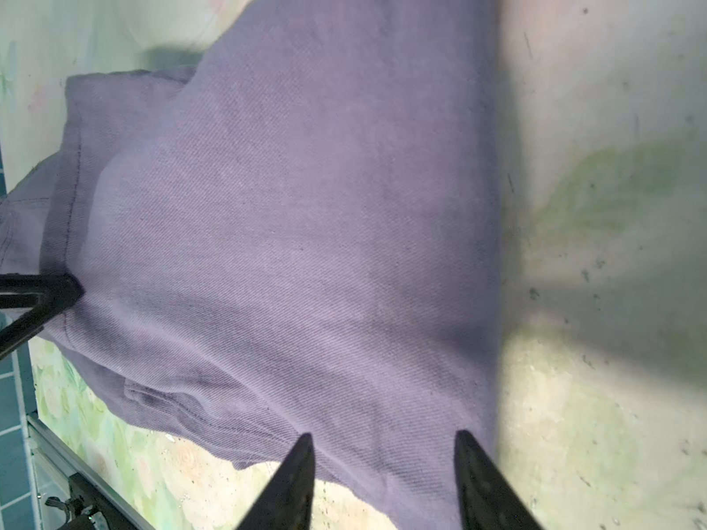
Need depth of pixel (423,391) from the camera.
Pixel (423,391) lies at roughly 123 millimeters from the camera.
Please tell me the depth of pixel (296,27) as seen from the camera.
Pixel (296,27) has a depth from the camera of 120 millimeters.
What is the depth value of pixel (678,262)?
The depth of pixel (678,262) is 93 millimeters.
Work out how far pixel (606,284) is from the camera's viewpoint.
The estimated depth of pixel (606,284) from the camera is 105 millimeters.
